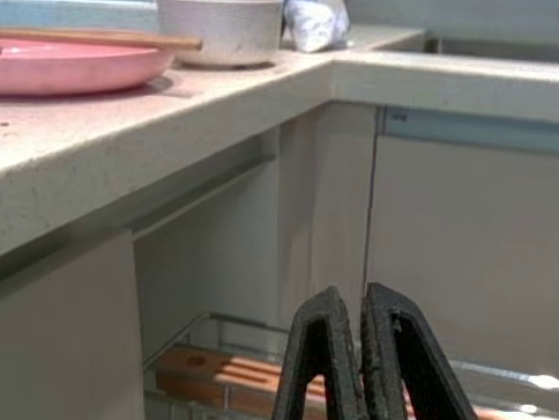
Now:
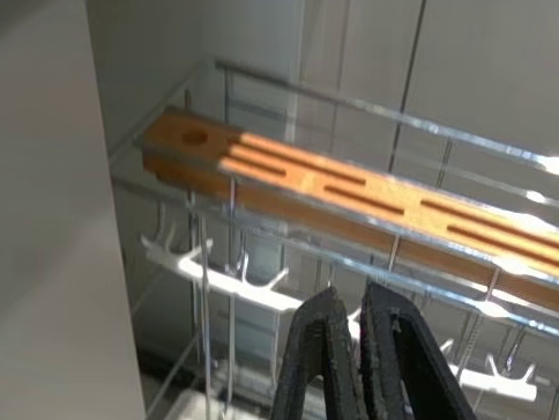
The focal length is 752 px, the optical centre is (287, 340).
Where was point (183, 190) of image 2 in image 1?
[186, 400]
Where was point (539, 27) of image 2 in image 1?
[451, 275]
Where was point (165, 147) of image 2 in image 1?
[174, 368]
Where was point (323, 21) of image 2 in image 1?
[292, 281]
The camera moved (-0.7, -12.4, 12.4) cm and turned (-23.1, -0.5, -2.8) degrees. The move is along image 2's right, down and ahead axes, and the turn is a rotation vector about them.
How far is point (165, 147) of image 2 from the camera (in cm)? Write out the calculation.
In image 1: (174, 368)
Lens distortion: small
Without the rotation = (174, 368) rotated by (23.1, 0.5, 2.8) degrees = (179, 46)
Disparity in y = 46 - 147 = -101 px
Pixels from centre = 46 - 340 = -294 px
Depth = (focal length × move down - pixels from centre × move ahead) / disparity = (752 × (-12.4) - (-294) × 12.4) / (-101) = (-9324.8 - (-3645.6)) / (-101) = -5679.2 / (-101) = 56.2 cm
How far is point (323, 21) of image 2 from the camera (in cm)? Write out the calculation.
In image 1: (292, 281)
Lens distortion: small
Without the rotation = (292, 281) rotated by (23.1, 0.5, 2.8) degrees = (311, -52)
Disparity in y = -52 - 21 = -73 px
Pixels from centre = -52 - 340 = -392 px
Depth = (focal length × move down - pixels from centre × move ahead) / disparity = (752 × (-12.4) - (-392) × 12.4) / (-73) = (-9324.8 - (-4860.8)) / (-73) = -4464 / (-73) = 61.2 cm
